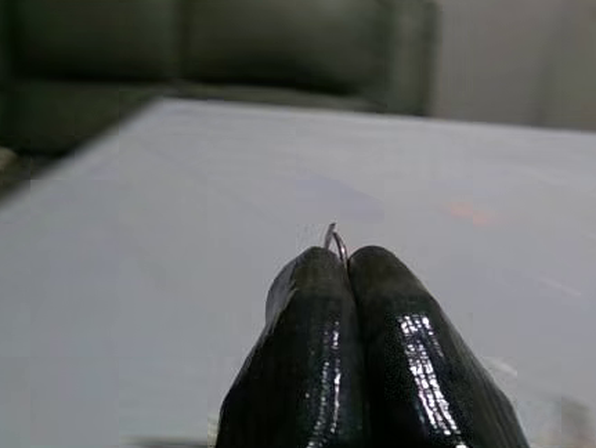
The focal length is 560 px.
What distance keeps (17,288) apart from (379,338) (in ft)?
1.043

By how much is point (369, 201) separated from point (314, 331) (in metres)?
0.456

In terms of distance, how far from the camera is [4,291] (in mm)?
329

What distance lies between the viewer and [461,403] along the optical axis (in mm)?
62

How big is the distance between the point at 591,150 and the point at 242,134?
544 mm

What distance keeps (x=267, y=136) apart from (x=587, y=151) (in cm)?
49.8

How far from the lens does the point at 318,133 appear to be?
86.3 centimetres

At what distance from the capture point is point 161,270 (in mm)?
368

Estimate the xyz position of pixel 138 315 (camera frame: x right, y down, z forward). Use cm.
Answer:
(-9.0, 5.1, 31.5)

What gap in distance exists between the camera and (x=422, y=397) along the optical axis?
62 millimetres

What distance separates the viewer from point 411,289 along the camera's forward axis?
7.7 cm

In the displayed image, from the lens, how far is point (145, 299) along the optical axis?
33.3cm

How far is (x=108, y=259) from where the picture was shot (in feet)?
1.236

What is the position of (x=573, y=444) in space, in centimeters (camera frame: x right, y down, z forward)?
(12.1, 9.7, 24.6)

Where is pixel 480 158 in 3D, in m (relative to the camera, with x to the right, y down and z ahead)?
(0.265, -0.096, 0.829)

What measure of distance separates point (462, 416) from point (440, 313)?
1.5cm

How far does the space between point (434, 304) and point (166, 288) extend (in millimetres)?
292

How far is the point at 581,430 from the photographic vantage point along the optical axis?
0.254m
